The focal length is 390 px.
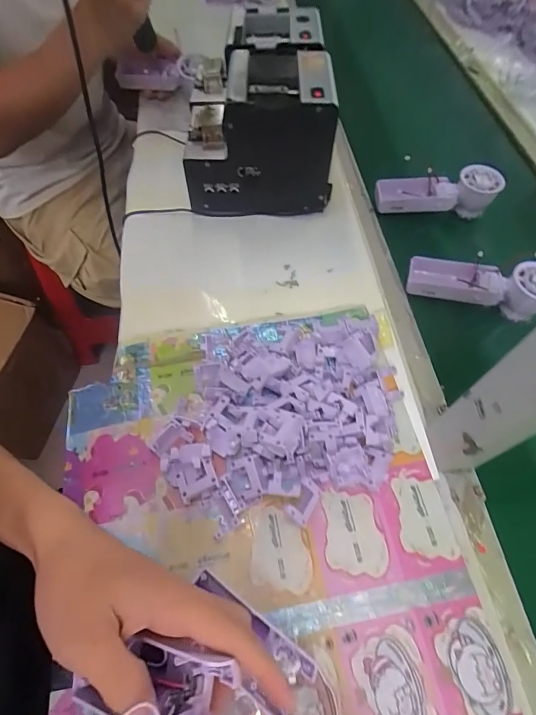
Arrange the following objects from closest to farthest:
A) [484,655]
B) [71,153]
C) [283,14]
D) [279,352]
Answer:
[484,655] → [279,352] → [283,14] → [71,153]

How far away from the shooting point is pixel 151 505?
35.4 centimetres

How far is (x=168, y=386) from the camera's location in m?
0.412

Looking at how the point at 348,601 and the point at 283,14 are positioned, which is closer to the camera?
the point at 348,601

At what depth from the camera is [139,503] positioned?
355 mm

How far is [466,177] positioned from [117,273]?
0.635m

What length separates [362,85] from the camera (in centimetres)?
88.8

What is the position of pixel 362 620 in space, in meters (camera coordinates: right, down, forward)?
(0.075, 0.209, 0.312)

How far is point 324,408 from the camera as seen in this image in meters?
0.369

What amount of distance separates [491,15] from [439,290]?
0.815 m

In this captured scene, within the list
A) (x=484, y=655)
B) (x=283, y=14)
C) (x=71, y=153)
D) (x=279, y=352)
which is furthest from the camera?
(x=71, y=153)

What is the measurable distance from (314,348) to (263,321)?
71 millimetres

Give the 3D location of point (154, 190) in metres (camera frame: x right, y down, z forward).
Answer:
(-0.192, -0.282, 0.662)

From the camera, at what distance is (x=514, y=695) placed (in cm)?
29.0

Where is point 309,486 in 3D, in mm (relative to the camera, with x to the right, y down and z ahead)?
(36, 111, 338)

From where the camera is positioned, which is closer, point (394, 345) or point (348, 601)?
point (348, 601)

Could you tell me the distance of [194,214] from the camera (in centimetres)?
54.8

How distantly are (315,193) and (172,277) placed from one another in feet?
0.861

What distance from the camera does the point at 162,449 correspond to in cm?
37.3

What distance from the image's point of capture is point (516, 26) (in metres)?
0.835

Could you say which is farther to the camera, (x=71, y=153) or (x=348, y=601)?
(x=71, y=153)

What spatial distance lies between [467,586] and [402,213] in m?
0.472

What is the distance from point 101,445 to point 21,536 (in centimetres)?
15.1
